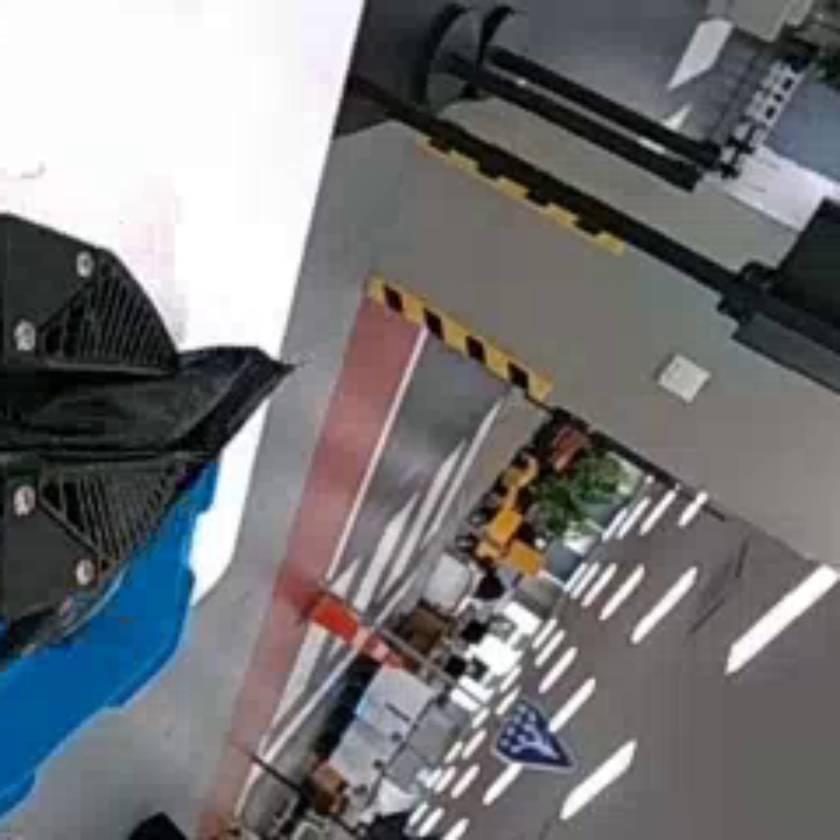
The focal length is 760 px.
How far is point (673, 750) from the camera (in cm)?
518.5
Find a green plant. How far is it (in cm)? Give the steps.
Position in the image: (579, 488)
Opposite edges: (536, 502), (618, 486)
Span in the image = sqrt((618 - 536)**2 + (502 - 486)**2) = 84 px
Actual span ~ 96.0 cm
Distance = focal length * actual span / span in the image = 760 * 96.0 / 84 = 868.6 cm
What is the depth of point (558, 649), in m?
9.095
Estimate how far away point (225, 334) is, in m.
0.615
